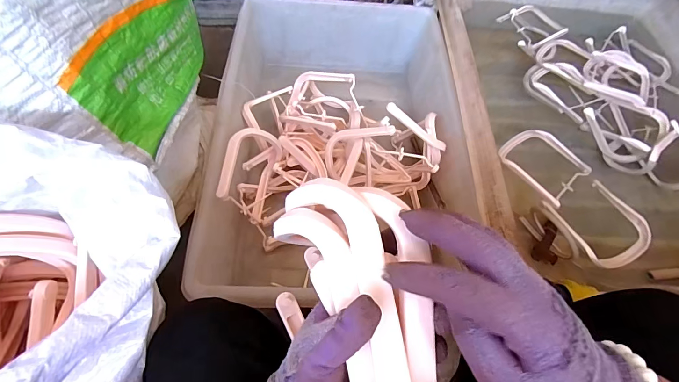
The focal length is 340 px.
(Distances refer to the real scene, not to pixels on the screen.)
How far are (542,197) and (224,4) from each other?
1.171m

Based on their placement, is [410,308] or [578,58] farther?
[578,58]

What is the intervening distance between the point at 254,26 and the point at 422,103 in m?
0.549

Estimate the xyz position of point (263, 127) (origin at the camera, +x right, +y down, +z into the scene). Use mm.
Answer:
(-224, -189, 1005)

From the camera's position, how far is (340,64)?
46.87 inches

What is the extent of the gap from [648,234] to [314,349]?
0.891 m

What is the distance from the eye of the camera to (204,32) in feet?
3.955

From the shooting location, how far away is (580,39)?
3.965 ft

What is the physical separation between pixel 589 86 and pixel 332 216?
113.7cm

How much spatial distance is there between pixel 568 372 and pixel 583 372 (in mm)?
11

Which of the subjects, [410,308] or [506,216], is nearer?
[410,308]

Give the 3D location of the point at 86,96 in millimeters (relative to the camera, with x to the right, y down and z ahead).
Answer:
(-346, -130, 458)

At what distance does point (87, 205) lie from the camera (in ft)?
1.046

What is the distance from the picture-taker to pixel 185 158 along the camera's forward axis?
30.57 inches

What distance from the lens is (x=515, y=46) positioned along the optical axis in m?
1.166

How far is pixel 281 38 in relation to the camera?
107.3 cm

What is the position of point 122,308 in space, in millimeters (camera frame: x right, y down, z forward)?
(-168, 91, 264)

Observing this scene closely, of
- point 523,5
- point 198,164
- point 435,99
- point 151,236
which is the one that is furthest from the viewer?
point 523,5

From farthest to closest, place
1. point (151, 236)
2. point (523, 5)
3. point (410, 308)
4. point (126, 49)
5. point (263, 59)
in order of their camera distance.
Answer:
point (523, 5)
point (263, 59)
point (126, 49)
point (151, 236)
point (410, 308)

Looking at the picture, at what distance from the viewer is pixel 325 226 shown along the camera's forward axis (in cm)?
26.7

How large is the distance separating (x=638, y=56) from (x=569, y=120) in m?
0.496

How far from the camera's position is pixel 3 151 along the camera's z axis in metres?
0.315

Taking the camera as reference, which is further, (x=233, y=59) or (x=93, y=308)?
(x=233, y=59)
